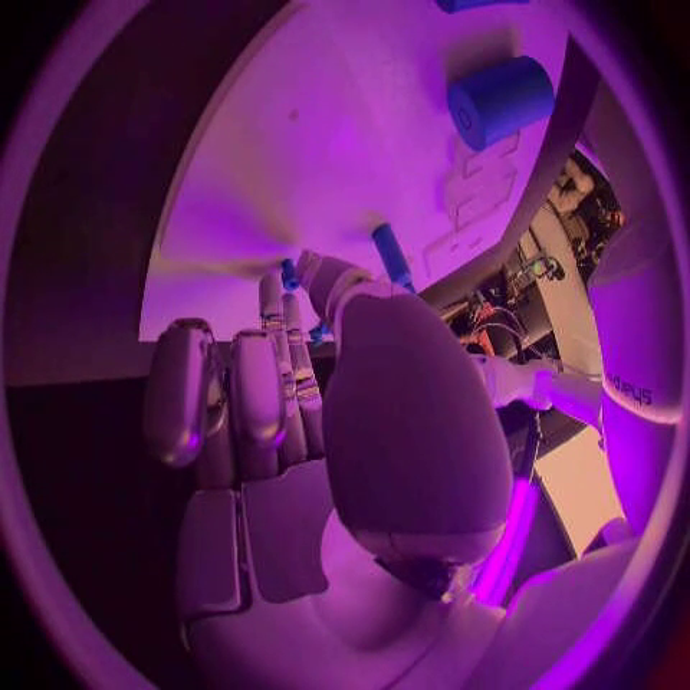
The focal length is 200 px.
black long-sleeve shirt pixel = Black long-sleeve shirt not visible.
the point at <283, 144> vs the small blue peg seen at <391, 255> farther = The small blue peg seen at <391, 255>.
